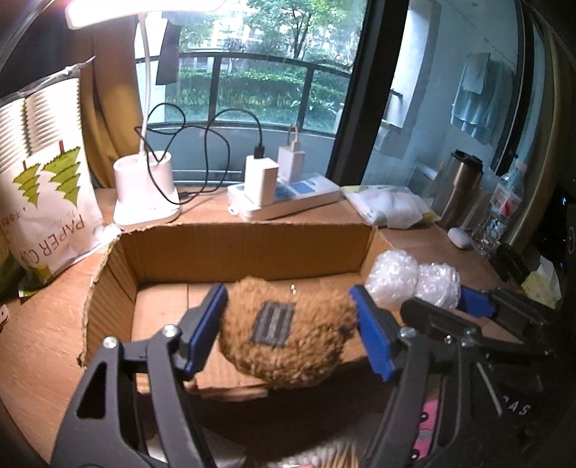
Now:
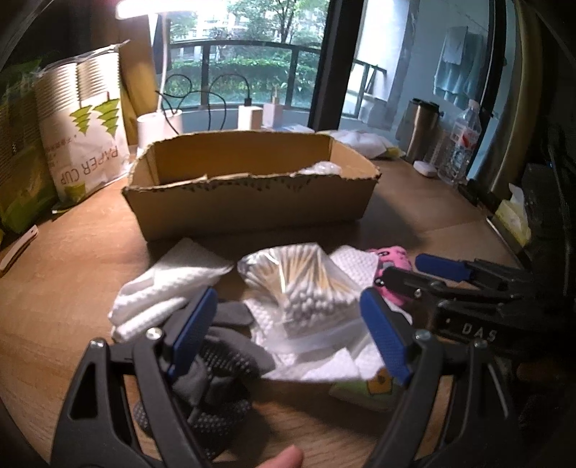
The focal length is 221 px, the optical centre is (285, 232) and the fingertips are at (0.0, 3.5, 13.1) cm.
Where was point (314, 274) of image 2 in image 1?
out of view
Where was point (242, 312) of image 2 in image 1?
out of view
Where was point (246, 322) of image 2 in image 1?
out of view
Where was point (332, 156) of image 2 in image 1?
[370, 254]
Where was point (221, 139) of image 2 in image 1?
[221, 232]
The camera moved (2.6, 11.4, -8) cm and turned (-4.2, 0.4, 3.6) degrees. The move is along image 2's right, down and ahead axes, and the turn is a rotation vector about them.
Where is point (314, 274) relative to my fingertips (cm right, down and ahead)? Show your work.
Match in image 1: out of view, so can't triangulate
Depth ≈ 15.2 cm
Right of the camera = (x - centre x) * depth / focal length = (314 - 285) * 15.2 / 221 = 2.0 cm
Down from the camera = (y - centre y) * depth / focal length = (274 - 232) * 15.2 / 221 = 2.9 cm
From the fingertips = (right, down, depth) - fingertips = (2.0, 2.9, 15.2) - (0.0, 3.5, 13.1) = (2.0, -0.6, 2.1) cm
Between the fingers? no
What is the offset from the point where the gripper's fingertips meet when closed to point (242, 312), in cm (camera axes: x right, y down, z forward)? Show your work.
Match in image 1: out of view, so can't triangulate
Depth ≈ 15.4 cm
Right of the camera ≈ -3.2 cm
Down from the camera ≈ 5.9 cm
From the fingertips = (right, down, depth) - fingertips = (-3.2, 5.9, 15.4) - (0.0, 3.5, 13.1) = (-3.2, 2.4, 2.3) cm
Between the fingers? no
